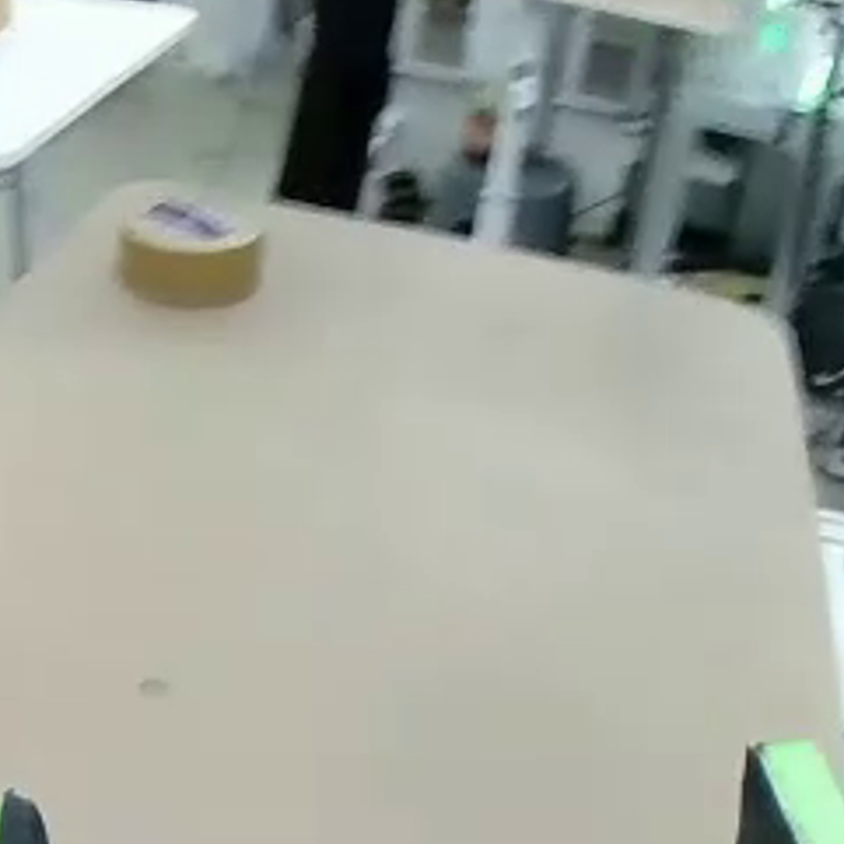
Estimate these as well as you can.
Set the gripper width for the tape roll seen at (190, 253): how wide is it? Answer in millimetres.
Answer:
103
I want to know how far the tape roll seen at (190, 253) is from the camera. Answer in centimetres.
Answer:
88.9
